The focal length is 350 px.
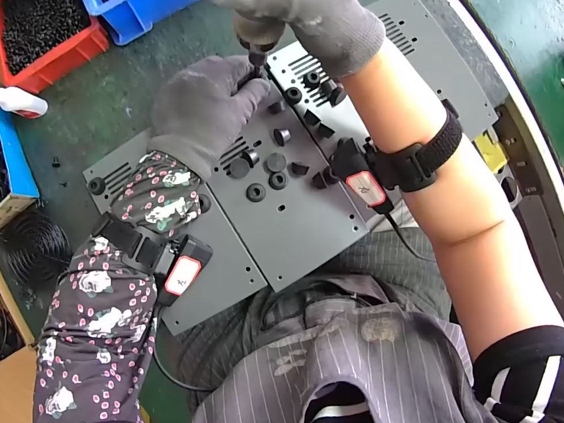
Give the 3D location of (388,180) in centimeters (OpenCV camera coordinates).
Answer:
(8.8, -2.4, 28.0)

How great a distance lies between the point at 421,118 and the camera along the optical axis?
0.232 m

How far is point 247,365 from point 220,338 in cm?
18.8

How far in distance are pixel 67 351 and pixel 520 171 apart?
0.614 metres

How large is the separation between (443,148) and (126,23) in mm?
338

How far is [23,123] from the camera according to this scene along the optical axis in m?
0.334

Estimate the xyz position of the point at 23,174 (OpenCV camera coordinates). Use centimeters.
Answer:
(-28.9, -3.6, 31.7)

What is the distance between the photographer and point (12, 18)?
0.294 m

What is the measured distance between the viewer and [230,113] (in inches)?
11.86

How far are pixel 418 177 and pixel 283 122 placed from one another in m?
0.156

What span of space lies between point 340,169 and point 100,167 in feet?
0.815

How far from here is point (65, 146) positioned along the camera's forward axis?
34.4 centimetres

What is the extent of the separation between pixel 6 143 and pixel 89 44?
0.147 m

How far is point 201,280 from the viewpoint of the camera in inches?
13.51

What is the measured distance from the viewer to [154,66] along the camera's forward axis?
35.2 cm

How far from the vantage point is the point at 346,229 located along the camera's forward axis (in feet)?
1.168

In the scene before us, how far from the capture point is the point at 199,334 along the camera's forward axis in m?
0.478

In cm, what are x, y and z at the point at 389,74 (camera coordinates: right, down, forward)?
(7.5, -9.0, 21.7)
